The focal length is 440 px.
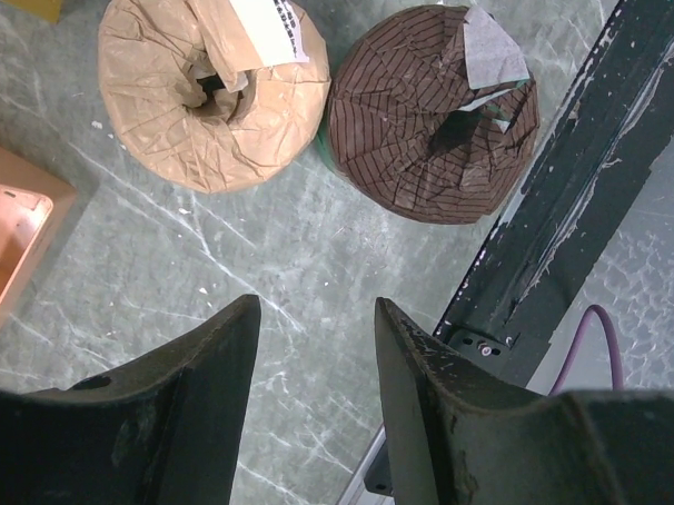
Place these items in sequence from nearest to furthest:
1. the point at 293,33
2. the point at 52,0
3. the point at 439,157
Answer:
the point at 293,33 → the point at 439,157 → the point at 52,0

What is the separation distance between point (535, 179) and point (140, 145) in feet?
1.060

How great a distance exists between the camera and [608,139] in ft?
1.261

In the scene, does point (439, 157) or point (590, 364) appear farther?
point (590, 364)

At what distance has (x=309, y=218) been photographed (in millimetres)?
356

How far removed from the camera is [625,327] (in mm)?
457

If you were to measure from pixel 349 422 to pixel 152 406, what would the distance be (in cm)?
38.5

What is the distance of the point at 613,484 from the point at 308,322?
13.99 inches

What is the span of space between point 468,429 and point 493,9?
36.0 cm

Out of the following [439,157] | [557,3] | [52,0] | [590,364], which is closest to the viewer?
[439,157]

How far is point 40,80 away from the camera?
0.289 m

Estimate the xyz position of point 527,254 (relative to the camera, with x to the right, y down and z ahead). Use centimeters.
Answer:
(17.7, 0.2, 40.4)

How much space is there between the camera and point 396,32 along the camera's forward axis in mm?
213

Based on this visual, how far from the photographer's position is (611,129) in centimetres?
38.2

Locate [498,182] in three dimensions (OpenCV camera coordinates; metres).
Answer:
(0.090, -0.039, 0.242)

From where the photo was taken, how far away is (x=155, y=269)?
1.126 ft

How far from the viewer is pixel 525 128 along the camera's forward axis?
0.235 meters

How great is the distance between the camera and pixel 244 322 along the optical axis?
13.6 centimetres

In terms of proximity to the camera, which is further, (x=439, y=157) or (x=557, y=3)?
(x=557, y=3)

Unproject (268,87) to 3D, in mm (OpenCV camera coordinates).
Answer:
(-34, -81, 213)

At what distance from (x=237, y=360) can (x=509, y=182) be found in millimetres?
189

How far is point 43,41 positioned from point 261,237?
196 millimetres
